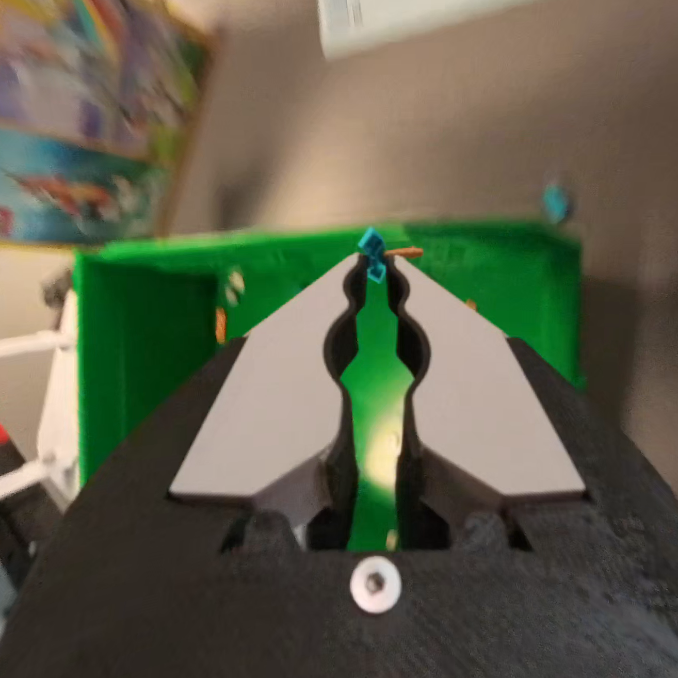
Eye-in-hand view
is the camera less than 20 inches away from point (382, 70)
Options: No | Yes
Yes
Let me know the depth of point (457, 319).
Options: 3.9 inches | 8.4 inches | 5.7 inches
3.9 inches
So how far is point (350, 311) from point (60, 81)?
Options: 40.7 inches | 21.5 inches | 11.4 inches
11.4 inches
